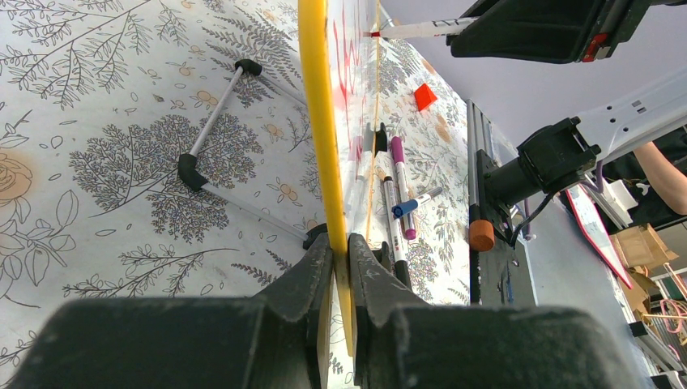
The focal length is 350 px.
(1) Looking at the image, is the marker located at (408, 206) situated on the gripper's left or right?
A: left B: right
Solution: B
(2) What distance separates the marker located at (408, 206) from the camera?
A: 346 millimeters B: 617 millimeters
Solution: A
